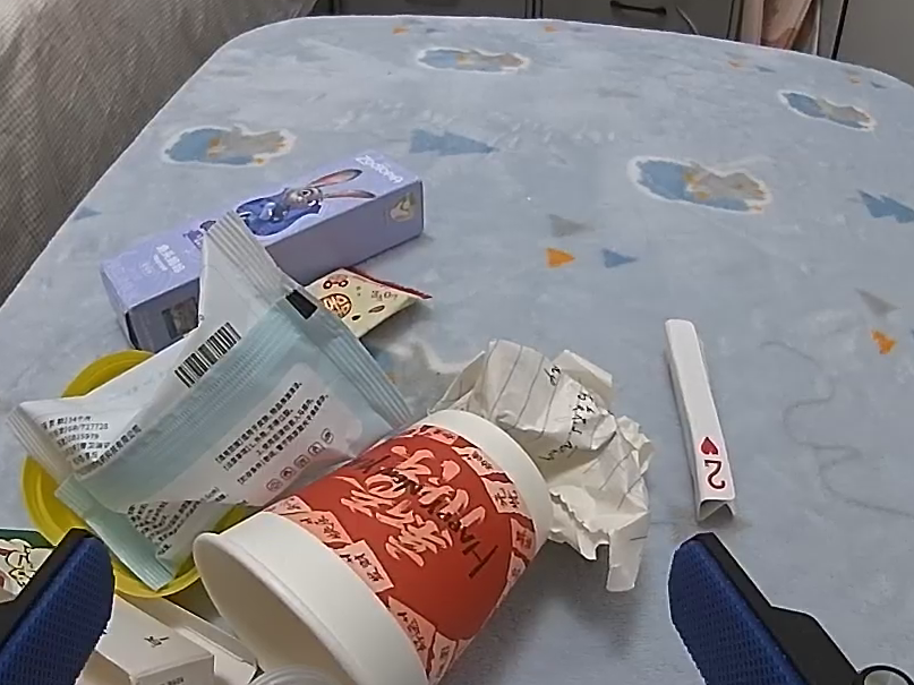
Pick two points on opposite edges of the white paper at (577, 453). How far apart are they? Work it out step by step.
Actual size: about 7.0 cm
Edges: (488, 349), (646, 535)
Apparent size = sqrt((646 - 488)^2 + (535 - 349)^2) = 244 px
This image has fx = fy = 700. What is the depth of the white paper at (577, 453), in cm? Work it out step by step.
Distance = focal length * actual size / apparent size = 700 * 7.0 / 244 = 20.1 cm
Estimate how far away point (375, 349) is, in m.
0.290
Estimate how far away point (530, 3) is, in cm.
144.0
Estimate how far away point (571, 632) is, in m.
0.197
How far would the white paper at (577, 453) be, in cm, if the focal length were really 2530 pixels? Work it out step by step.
Distance = focal length * actual size / apparent size = 2530 * 7.0 / 244 = 72.6 cm
